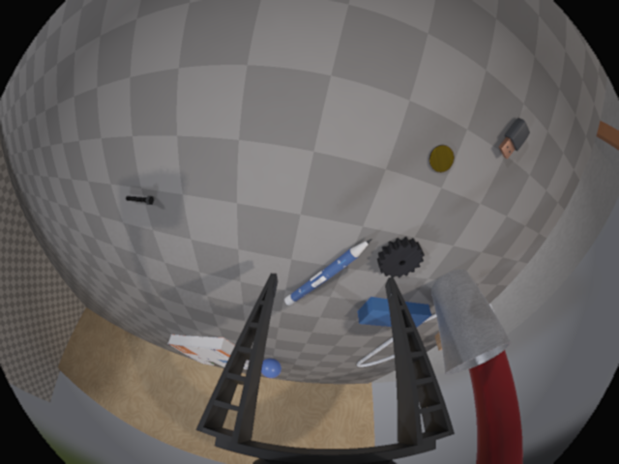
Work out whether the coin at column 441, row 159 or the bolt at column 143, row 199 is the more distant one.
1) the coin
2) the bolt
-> 2
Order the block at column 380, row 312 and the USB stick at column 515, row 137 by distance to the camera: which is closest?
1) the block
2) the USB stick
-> 2
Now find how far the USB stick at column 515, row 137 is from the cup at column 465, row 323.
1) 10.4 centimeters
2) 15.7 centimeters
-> 2
